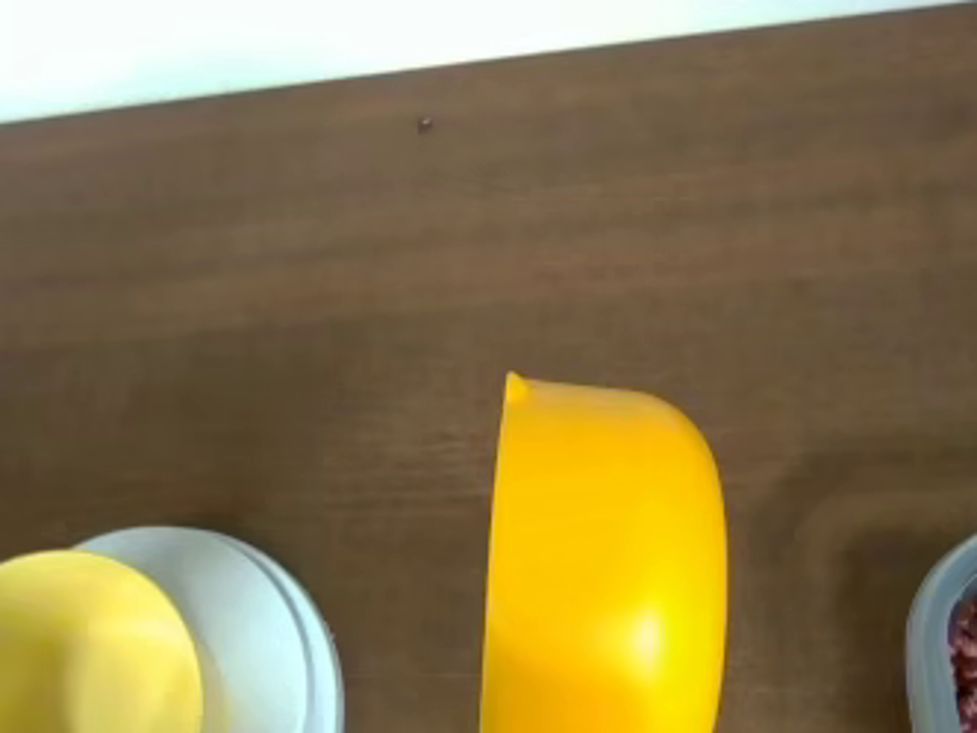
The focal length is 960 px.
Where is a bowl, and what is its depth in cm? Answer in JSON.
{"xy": [36, 707], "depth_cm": 35.2}
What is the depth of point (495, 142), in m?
0.471
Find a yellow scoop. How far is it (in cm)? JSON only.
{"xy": [607, 569], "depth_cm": 10.0}
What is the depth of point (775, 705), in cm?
35.1
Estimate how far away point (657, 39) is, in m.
0.478
